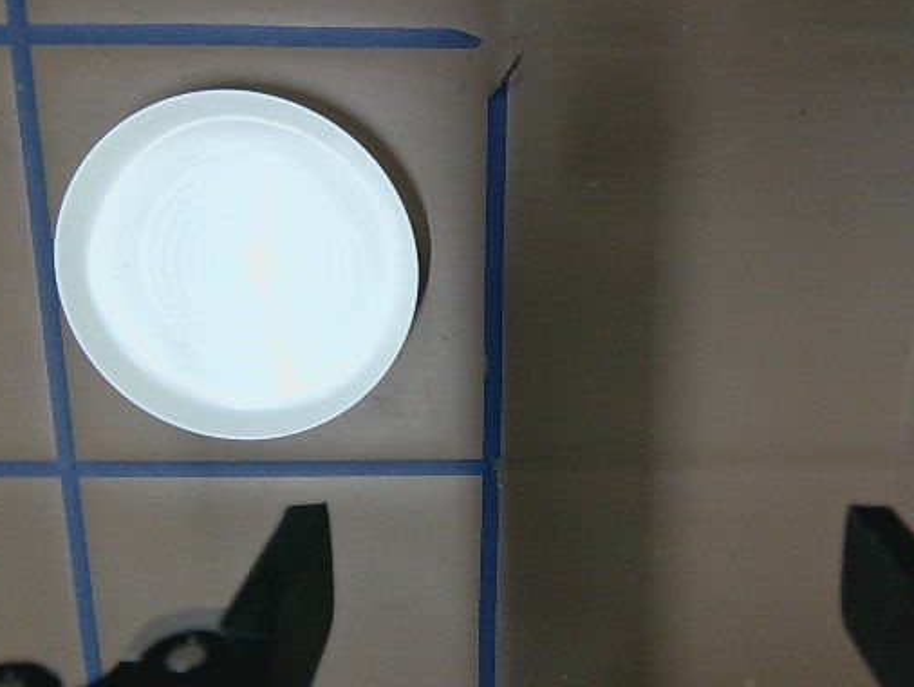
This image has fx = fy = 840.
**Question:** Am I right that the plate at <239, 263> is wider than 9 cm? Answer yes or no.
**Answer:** yes

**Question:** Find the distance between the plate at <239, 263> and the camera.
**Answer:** about 440 mm

